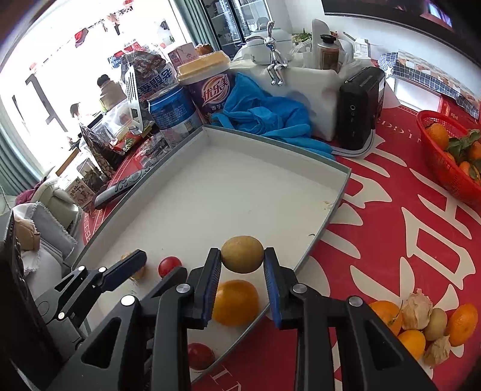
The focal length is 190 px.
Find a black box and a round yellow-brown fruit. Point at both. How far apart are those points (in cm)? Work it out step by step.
Black box: pixel (359, 111), depth: about 14.8 cm
Round yellow-brown fruit: pixel (243, 254), depth: about 10.7 cm
Difference in the image plane: about 17.7 cm
Depth difference = 14.8 - 10.7 = 4.1 cm
Total distance = sqrt(difference in the image plane^2 + depth difference^2) = sqrt(17.7^2 + 4.1^2) = 18.2 cm
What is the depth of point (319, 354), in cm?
4.1
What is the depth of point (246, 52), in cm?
23.4
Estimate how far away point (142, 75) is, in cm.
28.3
